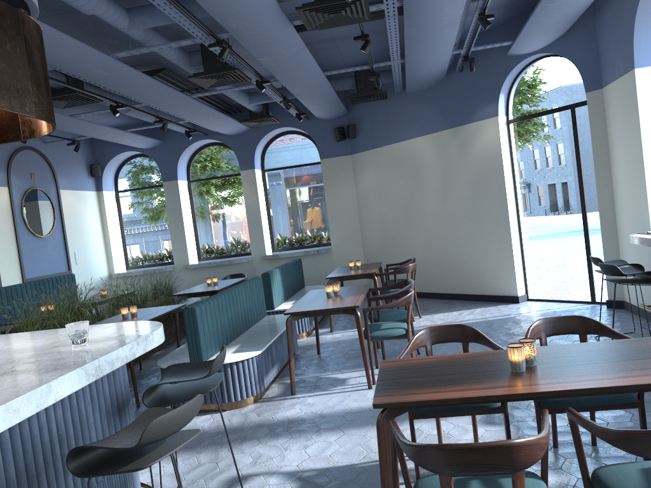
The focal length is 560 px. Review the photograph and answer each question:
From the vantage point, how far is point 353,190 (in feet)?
35.0

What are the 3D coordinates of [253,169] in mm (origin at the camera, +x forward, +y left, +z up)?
(10933, 1399, 1449)

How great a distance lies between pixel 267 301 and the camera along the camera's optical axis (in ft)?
24.4

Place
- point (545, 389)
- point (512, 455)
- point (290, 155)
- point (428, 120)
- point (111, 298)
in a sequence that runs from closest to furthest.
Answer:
point (512, 455)
point (545, 389)
point (111, 298)
point (428, 120)
point (290, 155)

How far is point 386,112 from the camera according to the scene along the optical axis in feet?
31.9

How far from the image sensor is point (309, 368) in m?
6.00

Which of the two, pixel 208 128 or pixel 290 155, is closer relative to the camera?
pixel 208 128

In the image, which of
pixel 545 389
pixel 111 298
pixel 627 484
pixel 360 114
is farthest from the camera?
pixel 360 114

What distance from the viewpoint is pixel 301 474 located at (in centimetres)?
351

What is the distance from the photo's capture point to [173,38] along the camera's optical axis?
21.9 ft

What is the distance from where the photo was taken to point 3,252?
861 centimetres

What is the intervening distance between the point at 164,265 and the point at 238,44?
5.96m

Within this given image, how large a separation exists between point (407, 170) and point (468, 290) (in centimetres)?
226

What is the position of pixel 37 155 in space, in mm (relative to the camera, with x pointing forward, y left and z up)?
(9673, 4947, 1511)

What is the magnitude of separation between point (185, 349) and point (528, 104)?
5598mm

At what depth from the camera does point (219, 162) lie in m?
11.5

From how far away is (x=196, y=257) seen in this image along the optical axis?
11.7m

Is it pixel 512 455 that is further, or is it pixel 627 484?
pixel 627 484

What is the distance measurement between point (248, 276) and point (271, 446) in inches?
284

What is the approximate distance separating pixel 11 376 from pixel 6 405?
0.45m

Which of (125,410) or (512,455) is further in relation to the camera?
(125,410)

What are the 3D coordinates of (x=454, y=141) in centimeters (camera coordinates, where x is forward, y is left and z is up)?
(864, -197, 157)

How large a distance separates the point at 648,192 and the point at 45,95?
565 cm
